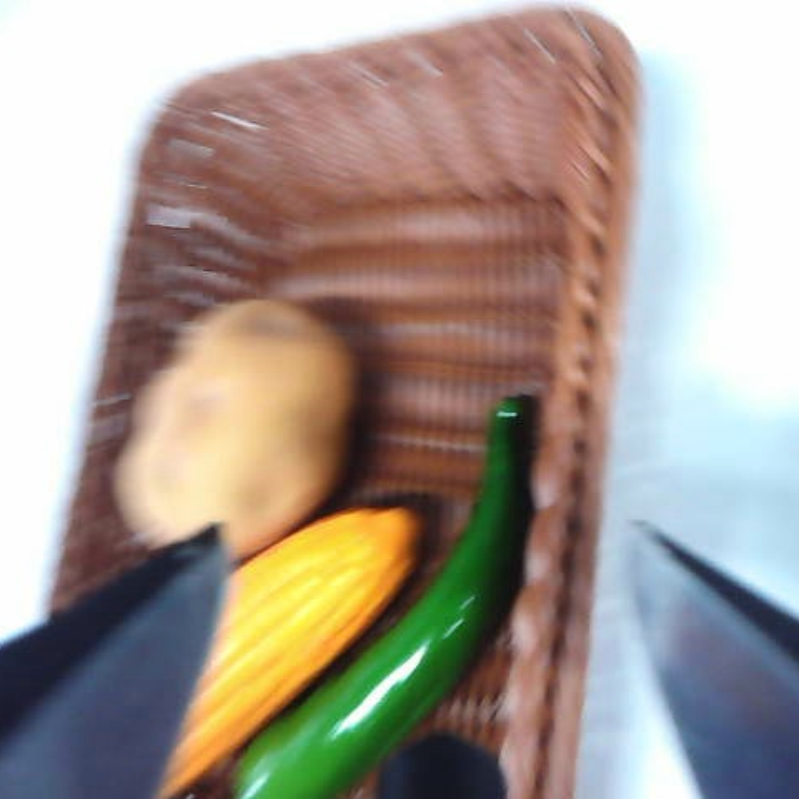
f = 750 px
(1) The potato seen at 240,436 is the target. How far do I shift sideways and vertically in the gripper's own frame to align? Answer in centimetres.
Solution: Left 5.6 centimetres / down 2.0 centimetres
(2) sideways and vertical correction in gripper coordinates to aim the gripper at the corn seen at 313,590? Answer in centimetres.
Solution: Left 3.5 centimetres / down 6.4 centimetres
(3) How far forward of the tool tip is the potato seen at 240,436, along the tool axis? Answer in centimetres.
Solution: 9.1 centimetres
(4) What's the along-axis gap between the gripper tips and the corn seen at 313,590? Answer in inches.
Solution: 3.0 inches
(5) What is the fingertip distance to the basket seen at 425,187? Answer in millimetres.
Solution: 174 millimetres
